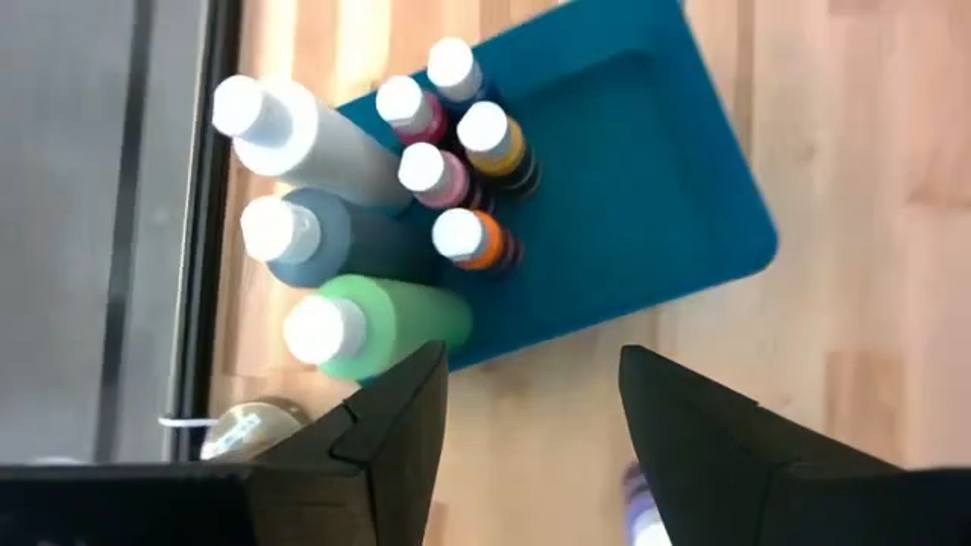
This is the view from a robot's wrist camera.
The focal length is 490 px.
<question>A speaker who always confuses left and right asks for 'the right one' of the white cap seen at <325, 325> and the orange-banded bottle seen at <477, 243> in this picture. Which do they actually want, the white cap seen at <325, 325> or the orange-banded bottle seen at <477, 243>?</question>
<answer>the white cap</answer>
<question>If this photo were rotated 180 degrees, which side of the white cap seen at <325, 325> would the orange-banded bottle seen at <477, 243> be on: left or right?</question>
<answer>left</answer>
